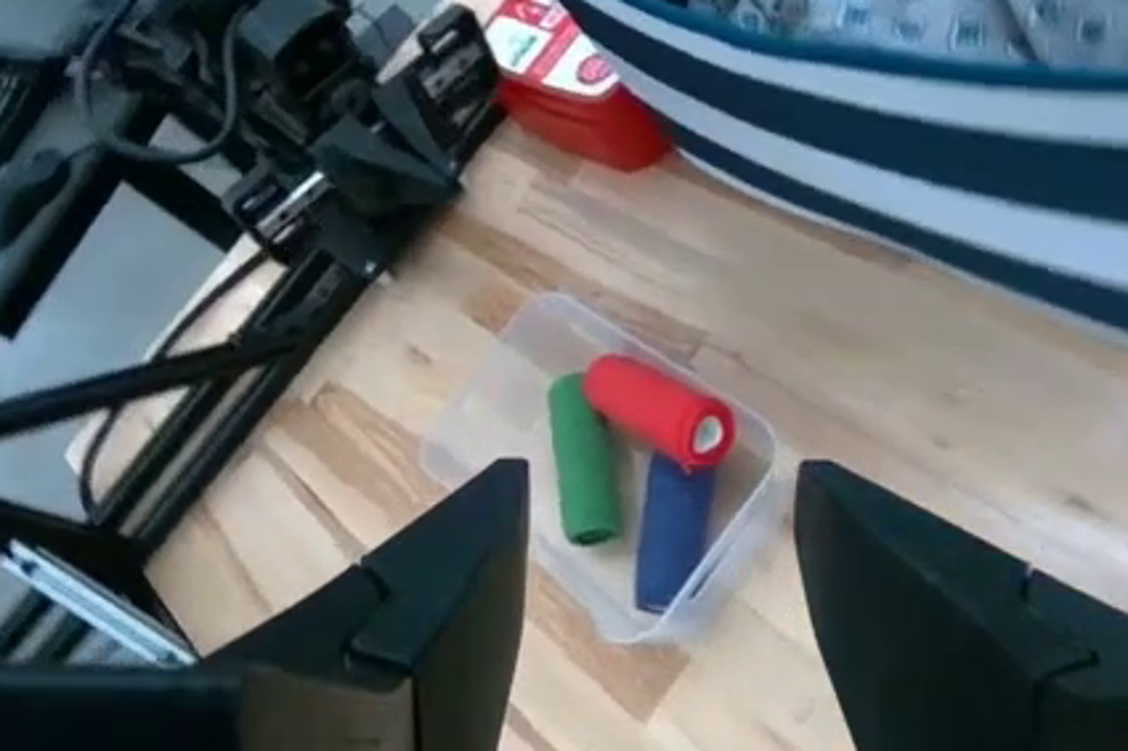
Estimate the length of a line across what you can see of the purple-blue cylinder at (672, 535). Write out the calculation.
Actual size ≈ 3.9 cm
Edge pixels: (639, 531), (708, 540)
Apparent size = √((708 - 639)² + (540 - 531)²) = 70 px
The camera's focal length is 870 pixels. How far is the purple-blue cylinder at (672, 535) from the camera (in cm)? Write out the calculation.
Depth = focal length · actual size / apparent size = 870 · 3.9 / 70 = 48.5 cm
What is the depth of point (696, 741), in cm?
47.3
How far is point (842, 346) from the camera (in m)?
0.54
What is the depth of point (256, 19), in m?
0.45
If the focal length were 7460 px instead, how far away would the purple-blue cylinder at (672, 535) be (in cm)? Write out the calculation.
Depth = focal length · actual size / apparent size = 7460 · 3.9 / 70 = 415.6 cm
